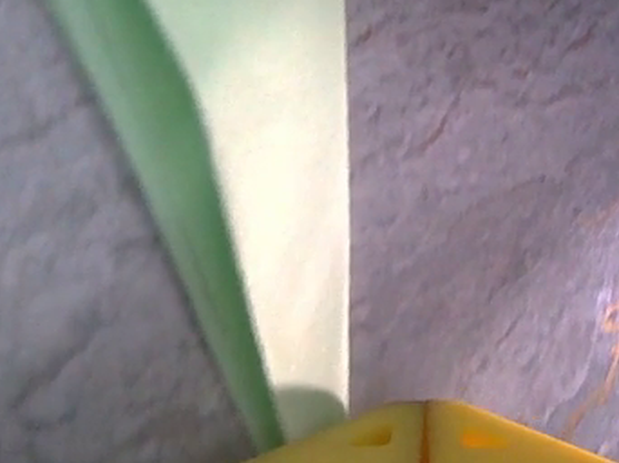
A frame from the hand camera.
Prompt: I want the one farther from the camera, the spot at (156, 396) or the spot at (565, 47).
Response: the spot at (565, 47)

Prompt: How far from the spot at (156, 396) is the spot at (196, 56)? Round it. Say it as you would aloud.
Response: four centimetres

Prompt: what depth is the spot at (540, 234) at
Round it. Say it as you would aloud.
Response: eleven centimetres

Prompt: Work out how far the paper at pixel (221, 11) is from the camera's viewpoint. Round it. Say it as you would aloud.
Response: eight centimetres

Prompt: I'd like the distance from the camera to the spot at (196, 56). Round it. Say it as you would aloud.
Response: eight centimetres

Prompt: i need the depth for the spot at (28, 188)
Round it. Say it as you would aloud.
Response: seven centimetres

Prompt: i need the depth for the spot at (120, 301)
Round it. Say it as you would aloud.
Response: eight centimetres

